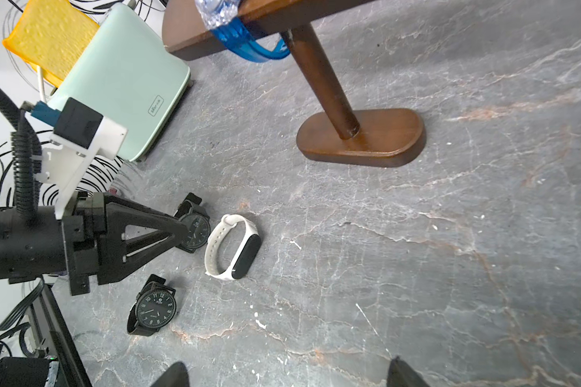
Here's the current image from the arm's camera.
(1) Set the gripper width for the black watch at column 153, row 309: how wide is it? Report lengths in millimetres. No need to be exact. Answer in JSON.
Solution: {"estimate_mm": 41}
